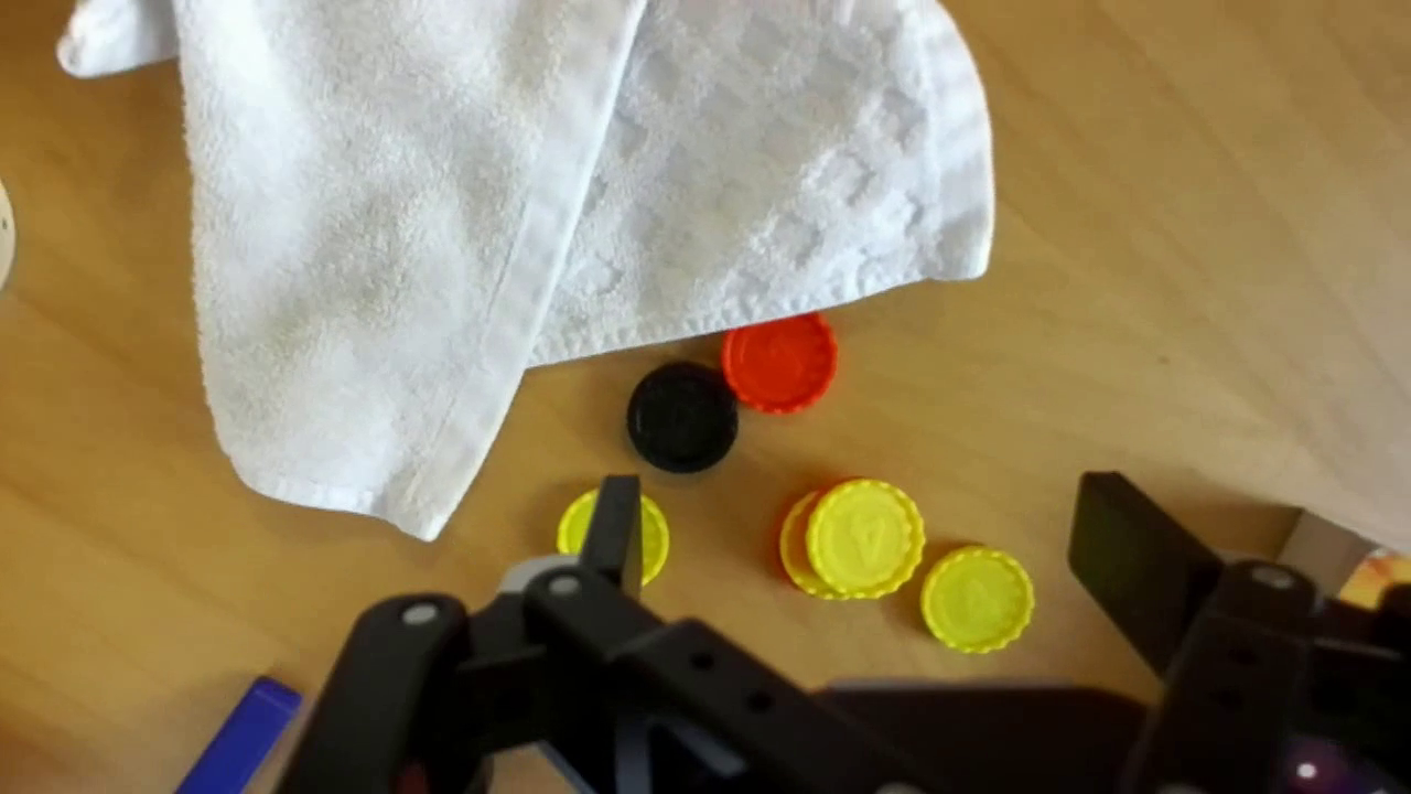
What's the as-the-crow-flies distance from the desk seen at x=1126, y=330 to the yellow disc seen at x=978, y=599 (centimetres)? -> Roughly 8.6 centimetres in a straight line.
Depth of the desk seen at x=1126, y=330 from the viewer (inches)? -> The desk seen at x=1126, y=330 sits about 8.8 inches away.
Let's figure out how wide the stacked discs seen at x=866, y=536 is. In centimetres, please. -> 3.9 centimetres wide.
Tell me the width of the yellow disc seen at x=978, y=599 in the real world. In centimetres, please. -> 3.3 centimetres
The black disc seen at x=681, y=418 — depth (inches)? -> The camera is 8.9 inches from the black disc seen at x=681, y=418.
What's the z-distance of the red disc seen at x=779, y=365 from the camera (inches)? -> Estimated at 8.8 inches.
